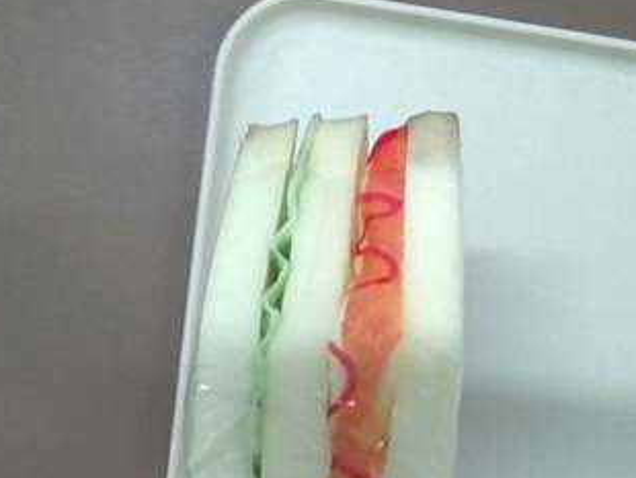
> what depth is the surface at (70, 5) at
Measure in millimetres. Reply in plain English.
It's about 329 mm away.
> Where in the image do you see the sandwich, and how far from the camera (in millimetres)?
(323, 415), 138 mm
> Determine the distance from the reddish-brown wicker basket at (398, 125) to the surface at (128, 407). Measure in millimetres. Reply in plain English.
I can't tell, because I don't see any reddish-brown wicker basket.
